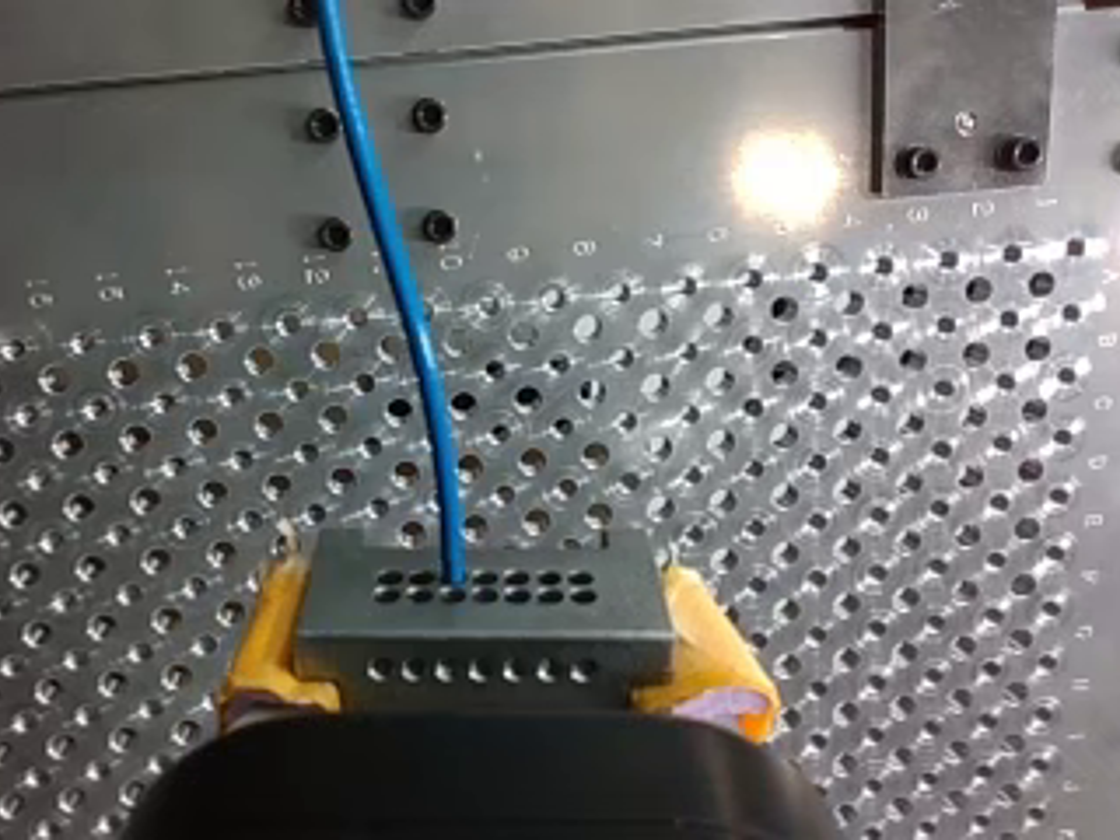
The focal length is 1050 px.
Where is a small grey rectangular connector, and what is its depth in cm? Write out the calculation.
Pixel: (544, 638)
Edge pixels: (299, 621), (670, 621)
Size in pixels = 670 − 299 = 371 px
Real size ≈ 4.1 cm
Depth = focal length × real size ÷ size in pixels = 1050 × 4.1 ÷ 371 = 11.6 cm
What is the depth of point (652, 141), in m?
0.307
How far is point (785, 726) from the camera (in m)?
0.364
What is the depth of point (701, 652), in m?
0.118
